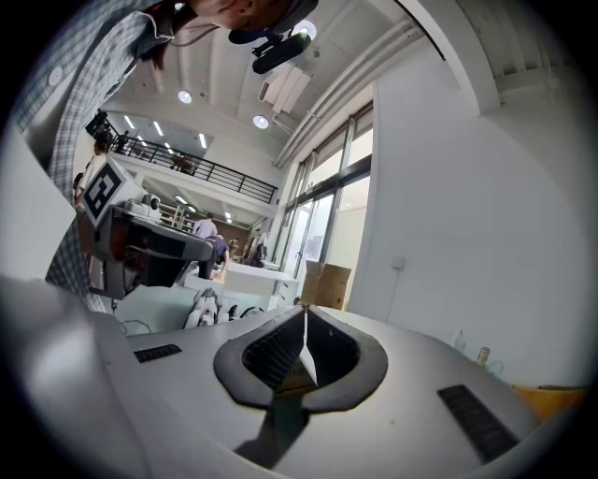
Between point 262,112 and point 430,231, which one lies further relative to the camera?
point 262,112

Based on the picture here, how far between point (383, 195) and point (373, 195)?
0.110 metres

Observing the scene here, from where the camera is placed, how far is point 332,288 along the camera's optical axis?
1.193 metres

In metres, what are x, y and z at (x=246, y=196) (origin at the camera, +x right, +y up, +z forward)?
(-2.118, 1.566, 4.911)

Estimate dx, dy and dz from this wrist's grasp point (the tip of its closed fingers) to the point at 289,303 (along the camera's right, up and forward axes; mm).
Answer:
(-212, -943, 1962)

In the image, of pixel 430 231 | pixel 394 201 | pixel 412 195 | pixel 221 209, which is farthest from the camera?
pixel 221 209

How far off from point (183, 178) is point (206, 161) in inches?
41.94

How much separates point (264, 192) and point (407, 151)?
504.9 cm

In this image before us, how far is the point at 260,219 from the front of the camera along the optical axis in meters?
6.085

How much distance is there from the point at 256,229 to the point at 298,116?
4703mm

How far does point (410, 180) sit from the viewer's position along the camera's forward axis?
910 mm

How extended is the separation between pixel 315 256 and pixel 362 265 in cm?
124.8

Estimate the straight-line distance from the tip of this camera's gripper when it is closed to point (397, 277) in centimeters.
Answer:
101.1

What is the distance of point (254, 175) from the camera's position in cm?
511.5

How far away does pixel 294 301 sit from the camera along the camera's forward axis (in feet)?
5.604

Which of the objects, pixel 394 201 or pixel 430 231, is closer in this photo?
pixel 430 231

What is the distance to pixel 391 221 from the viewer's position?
3.312 feet

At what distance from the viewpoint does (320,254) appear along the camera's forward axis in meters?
2.223

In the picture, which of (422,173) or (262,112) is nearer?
(422,173)

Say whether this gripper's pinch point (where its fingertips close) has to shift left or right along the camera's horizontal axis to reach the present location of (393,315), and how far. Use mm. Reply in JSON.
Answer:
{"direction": "right", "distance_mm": 607}

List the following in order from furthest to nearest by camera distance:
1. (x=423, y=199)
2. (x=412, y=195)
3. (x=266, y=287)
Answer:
(x=266, y=287), (x=412, y=195), (x=423, y=199)

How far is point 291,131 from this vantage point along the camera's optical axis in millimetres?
4218

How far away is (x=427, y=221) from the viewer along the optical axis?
75.0cm

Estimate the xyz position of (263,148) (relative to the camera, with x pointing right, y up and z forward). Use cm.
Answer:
(-160.9, 371.3, 508.6)

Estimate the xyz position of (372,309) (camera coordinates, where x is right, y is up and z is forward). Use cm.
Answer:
(51.7, -52.5, 93.7)

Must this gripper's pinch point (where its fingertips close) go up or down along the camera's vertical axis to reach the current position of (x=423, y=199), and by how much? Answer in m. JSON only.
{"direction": "up", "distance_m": 0.330}

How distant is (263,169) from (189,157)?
128.73 inches
